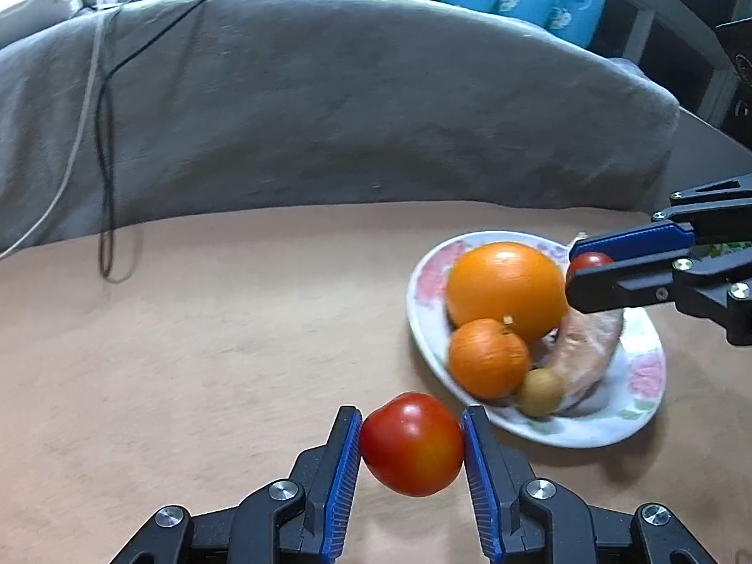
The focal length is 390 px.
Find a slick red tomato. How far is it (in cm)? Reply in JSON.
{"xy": [411, 439], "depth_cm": 10.5}
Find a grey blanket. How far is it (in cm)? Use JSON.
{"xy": [285, 94], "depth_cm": 24.3}
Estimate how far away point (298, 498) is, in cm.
7.6
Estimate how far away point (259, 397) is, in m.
0.191
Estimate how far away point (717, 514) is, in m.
0.171
